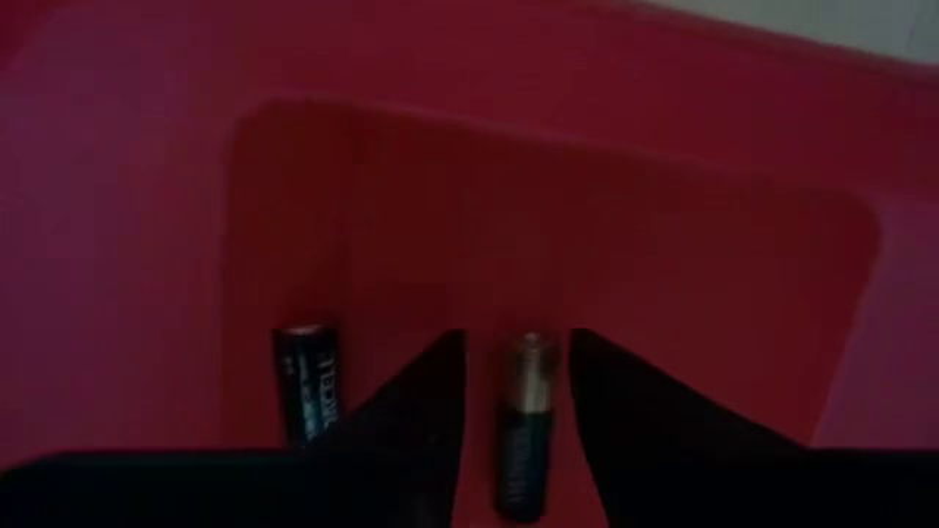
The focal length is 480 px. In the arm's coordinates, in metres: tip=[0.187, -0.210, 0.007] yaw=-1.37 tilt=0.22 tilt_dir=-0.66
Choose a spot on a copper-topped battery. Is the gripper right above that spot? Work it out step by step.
Copper-topped battery: at (523, 418)
Spot straight below the gripper: (504, 334)
Gap right in the picture ≈ 0.003 m
Gap up in the picture ≈ -0.020 m
Picture right, in the arm's axes = (cos(yaw), sin(yaw)) = (cos(-1.37), sin(-1.37)) = (0.199, -0.980)
Picture up, in the arm's axes = (-sin(yaw), cos(yaw)) = (0.980, 0.199)
Move = gap right · picture right + gap up · picture up = 0.003 · (0.199, -0.980) + (-0.020) · (0.980, 0.199) = (-0.019, -0.007) m
Goal = tip + move = (0.187, -0.210) + (-0.019, -0.007) = (0.168, -0.217) m
Distance to move = √((-0.019)² + (-0.007)²) = 0.02025 m
Lined up (within 0.02 m)? 0.02025 ≥ 0.02, so no
